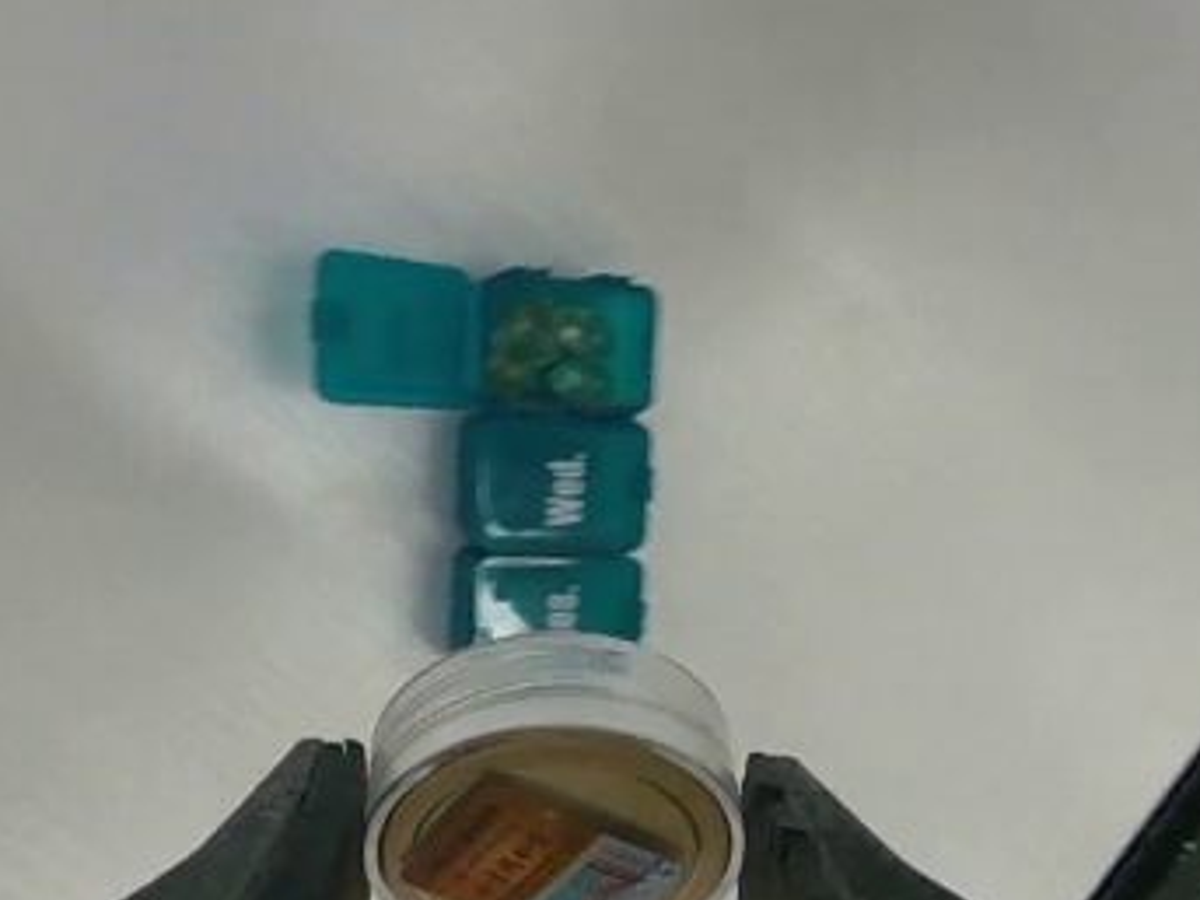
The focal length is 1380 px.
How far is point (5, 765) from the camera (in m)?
0.280
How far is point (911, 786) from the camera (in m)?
0.357
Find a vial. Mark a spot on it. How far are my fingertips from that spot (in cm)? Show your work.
Where the fingertips would meet: pixel (552, 775), depth ≈ 14.9 cm
Vial: pixel (554, 772), depth ≈ 13.4 cm
Forward = object depth − fingertip depth = 13.4 − 14.9 = -1.5 cm
Right of the fingertips ≈ 0.0 cm
Down from the fingertips ≈ -0.2 cm
Distance = √(forward² + right² + down²) = √((-1.5)² + 0.0² + (-0.2)²) = 1.5 cm
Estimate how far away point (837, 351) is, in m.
0.327
